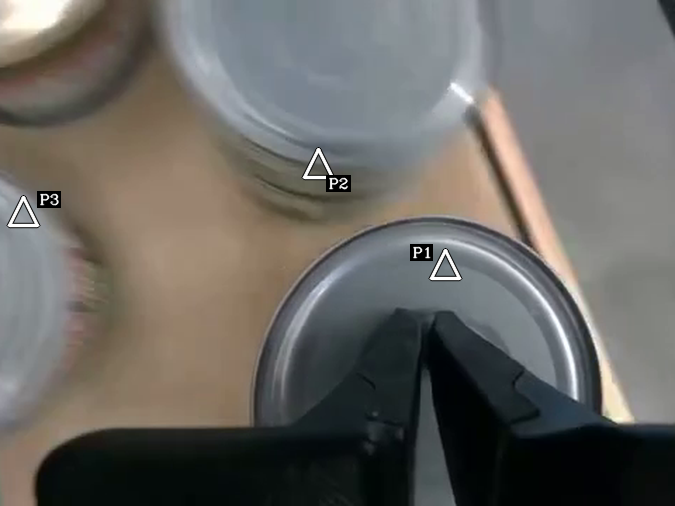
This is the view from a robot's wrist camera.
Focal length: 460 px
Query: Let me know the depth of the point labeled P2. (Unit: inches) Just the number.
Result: 4.3
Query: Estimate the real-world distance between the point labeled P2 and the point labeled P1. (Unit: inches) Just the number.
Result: 1.6
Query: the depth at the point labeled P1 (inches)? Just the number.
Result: 4.6
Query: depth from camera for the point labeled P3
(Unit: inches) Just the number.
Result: 5.1
